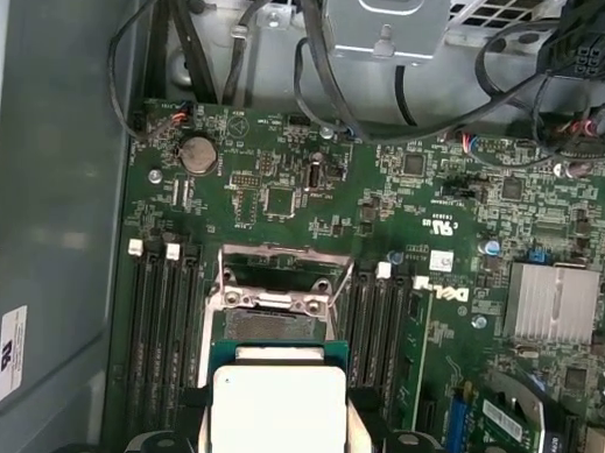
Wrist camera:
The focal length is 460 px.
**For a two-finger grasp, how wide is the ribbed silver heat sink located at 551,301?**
The ribbed silver heat sink located at 551,301 measures 1.9 in across.

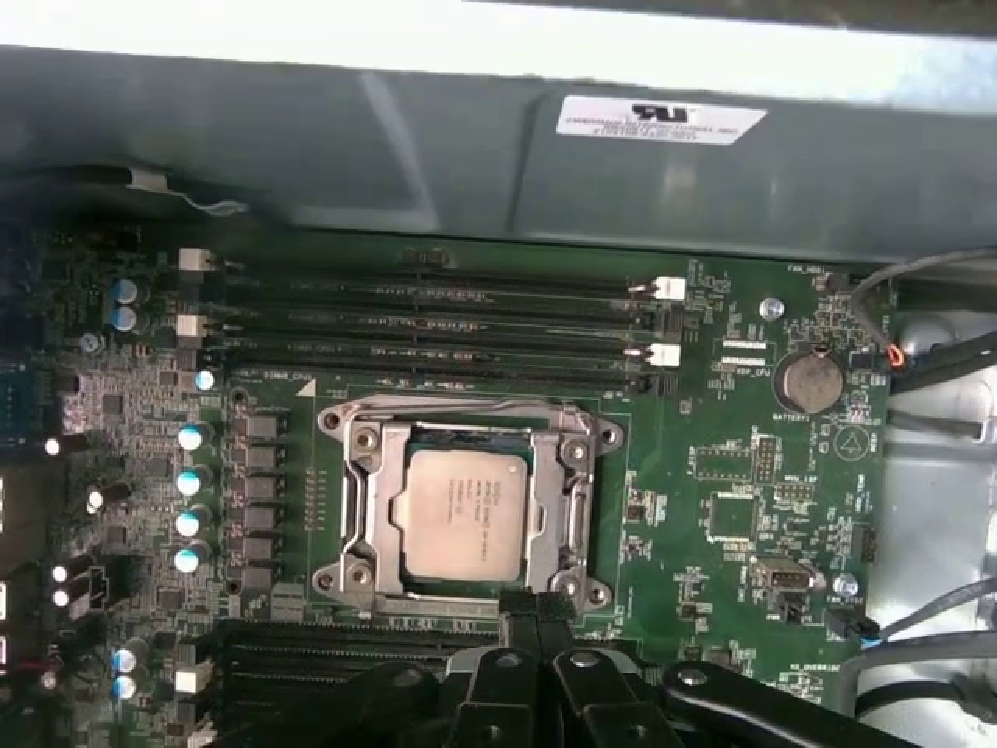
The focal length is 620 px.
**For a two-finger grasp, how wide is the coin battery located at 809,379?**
The coin battery located at 809,379 measures 0.9 in across.

